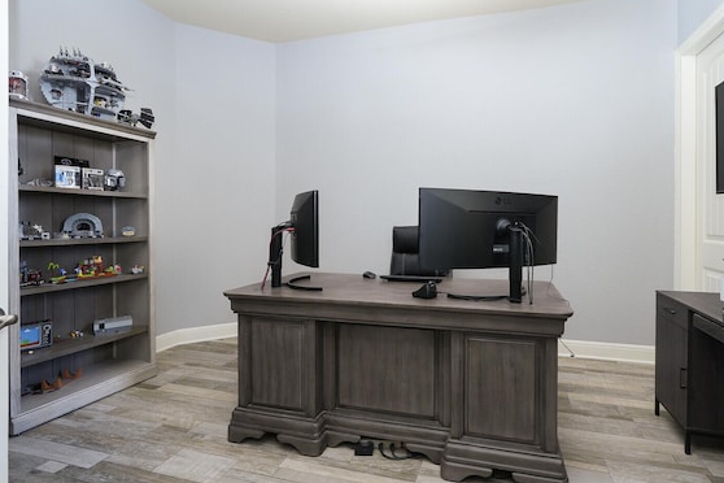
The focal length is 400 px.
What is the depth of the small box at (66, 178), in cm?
258.2
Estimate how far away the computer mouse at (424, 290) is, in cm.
196.8
